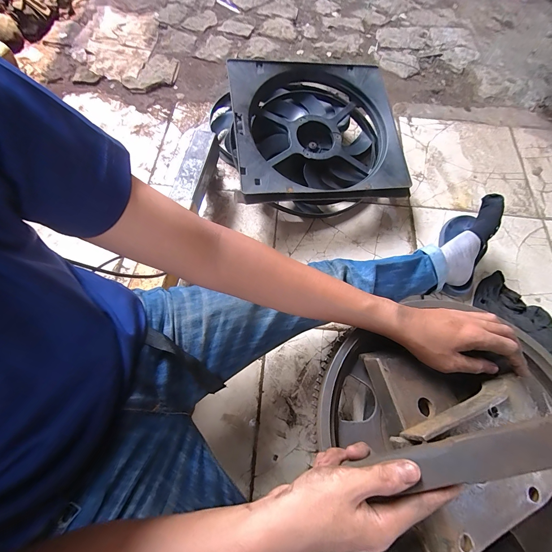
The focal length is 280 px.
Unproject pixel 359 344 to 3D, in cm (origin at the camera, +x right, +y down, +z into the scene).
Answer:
(10.5, 8.7, 35.7)

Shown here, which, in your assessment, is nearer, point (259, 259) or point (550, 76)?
point (259, 259)

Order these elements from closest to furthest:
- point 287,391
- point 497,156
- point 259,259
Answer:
point 259,259, point 287,391, point 497,156

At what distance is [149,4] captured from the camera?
1183mm

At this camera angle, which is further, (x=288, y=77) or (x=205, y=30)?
(x=205, y=30)

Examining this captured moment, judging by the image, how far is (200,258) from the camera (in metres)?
0.294

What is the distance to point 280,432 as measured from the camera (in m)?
0.610

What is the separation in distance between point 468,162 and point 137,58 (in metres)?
1.241

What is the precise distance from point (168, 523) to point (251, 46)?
4.767 feet

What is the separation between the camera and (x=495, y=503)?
0.260m

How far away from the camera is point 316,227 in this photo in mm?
829

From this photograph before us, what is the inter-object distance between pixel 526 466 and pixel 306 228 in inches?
26.63

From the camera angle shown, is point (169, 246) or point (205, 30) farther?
point (205, 30)

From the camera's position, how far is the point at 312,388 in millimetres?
646

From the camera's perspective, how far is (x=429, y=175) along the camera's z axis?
92.2 centimetres

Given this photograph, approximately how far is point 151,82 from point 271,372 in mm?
1082

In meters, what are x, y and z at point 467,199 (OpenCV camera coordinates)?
(0.599, -0.239, 0.883)

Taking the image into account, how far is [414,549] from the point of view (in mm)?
256

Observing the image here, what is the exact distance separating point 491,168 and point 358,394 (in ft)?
2.826

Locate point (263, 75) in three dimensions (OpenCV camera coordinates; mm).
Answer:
(-35, -562, 791)

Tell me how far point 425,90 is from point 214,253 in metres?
1.255

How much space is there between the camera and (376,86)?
2.779 feet

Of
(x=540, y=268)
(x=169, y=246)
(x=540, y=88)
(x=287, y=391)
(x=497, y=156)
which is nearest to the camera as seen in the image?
(x=169, y=246)
